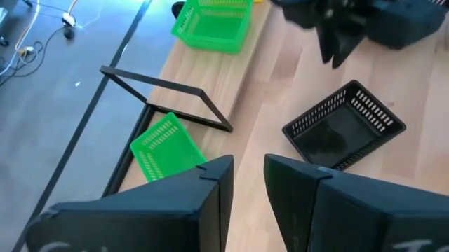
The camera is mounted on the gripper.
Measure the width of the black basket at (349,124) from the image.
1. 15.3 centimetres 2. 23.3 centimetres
1
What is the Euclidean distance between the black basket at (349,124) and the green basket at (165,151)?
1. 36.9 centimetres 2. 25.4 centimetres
1
